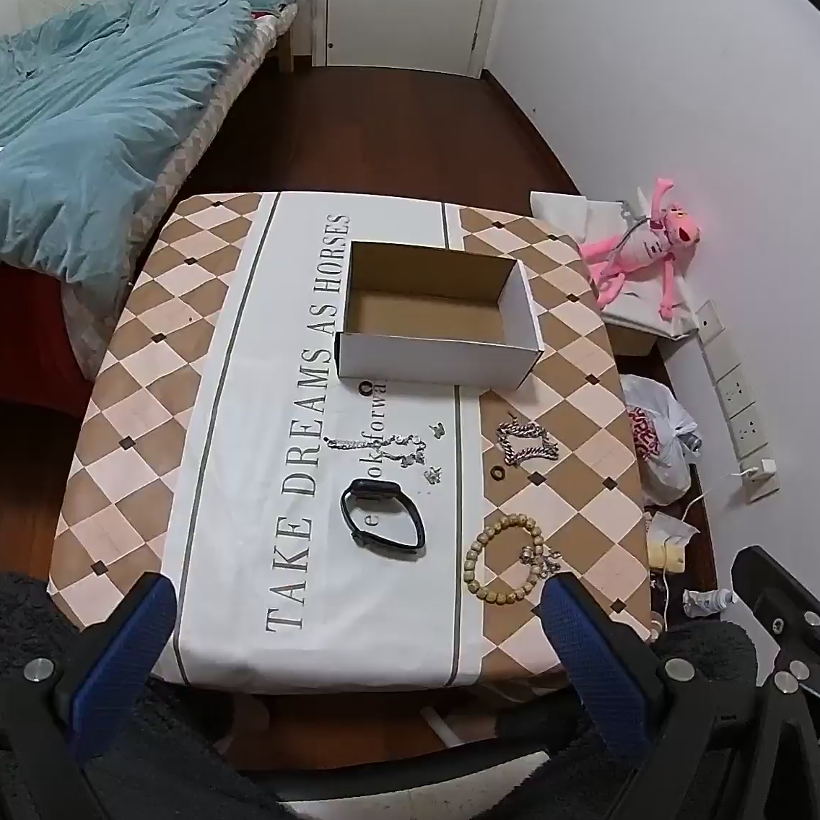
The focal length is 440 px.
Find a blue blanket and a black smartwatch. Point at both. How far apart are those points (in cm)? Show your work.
Blue blanket: pixel (92, 125), depth ≈ 39.4 cm
Black smartwatch: pixel (373, 490), depth ≈ 34.2 cm
Difference across the image ≈ 58.5 cm
Depth difference = 39.4 − 34.2 = 5.2 cm
Total distance = √(difference across the image² + depth difference²) = √(58.5² + 5.2²) = 58.7 cm
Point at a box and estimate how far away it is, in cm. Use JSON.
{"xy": [425, 314], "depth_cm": 45.0}
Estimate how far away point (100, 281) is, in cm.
44.3
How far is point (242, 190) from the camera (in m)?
1.201
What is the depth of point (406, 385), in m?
0.416
